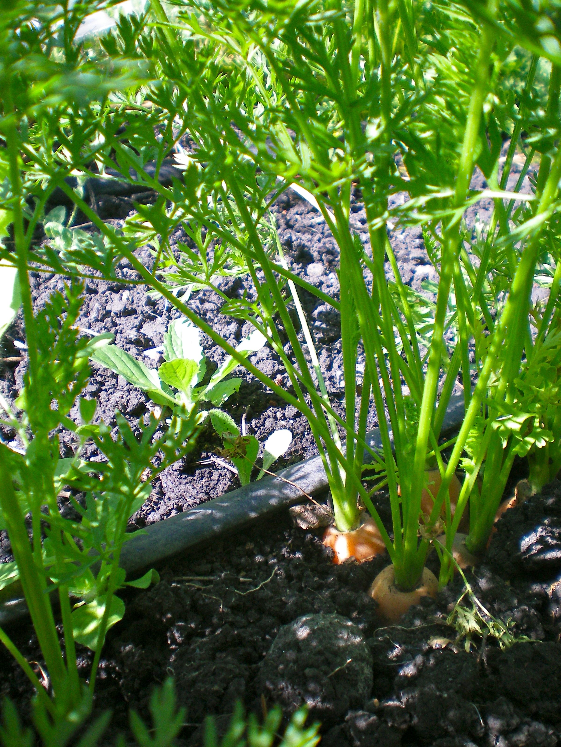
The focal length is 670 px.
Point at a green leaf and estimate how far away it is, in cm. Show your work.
Location: (130, 370)
Edge pixels: (98, 349), (174, 399)
Size in pixels = sqrt((174 - 98)^2 + (399 - 349)^2) = 91 px
Actual size ≈ 5.6 cm
Distance = focal length * actual size / size in pixels = 670 * 5.6 / 91 = 41.2 cm
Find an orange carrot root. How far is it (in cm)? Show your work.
Location: (398, 597)
Edge pixels: (372, 598), (437, 583)
Size in pixels = sqrt((437 - 372)^2 + (598 - 583)^2) = 67 px
Actual size ≈ 3.2 cm
Distance = focal length * actual size / size in pixels = 670 * 3.2 / 67 = 32.0 cm
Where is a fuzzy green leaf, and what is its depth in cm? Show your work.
Location: (93, 620)
Edge pixels: (74, 637), (121, 599)
Size in pixels = sqrt((121 - 74)^2 + (637 - 599)^2) = 60 px
Actual size ≈ 2.6 cm
Distance = focal length * actual size / size in pixels = 670 * 2.6 / 60 = 29.0 cm
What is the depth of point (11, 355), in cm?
50.2
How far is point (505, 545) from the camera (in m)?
0.330
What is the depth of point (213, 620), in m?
0.312
